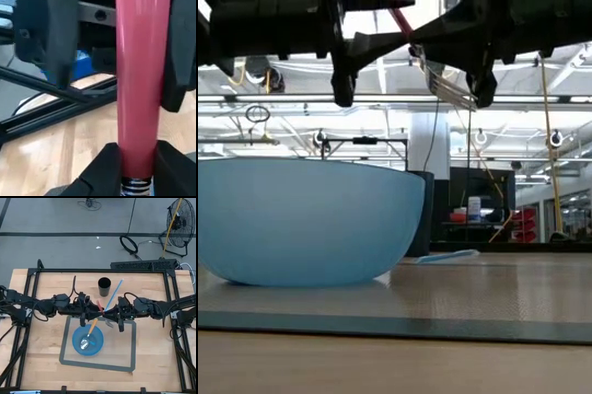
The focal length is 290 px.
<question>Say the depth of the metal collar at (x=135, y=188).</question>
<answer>3.9in</answer>
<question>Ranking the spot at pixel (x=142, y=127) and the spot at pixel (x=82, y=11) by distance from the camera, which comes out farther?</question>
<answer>the spot at pixel (x=82, y=11)</answer>
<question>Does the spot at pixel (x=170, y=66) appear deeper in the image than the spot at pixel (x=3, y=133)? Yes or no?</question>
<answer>no</answer>
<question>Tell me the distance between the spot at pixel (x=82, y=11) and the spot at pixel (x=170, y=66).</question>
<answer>2.9in</answer>
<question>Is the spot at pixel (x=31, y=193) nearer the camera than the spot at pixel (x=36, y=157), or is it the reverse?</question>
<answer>the spot at pixel (x=31, y=193)</answer>
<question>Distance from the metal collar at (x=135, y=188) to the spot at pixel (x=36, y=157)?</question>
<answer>18.8in</answer>
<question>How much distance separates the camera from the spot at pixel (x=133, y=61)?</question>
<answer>3.3in</answer>
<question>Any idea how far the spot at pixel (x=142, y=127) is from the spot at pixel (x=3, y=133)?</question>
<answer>23.6in</answer>
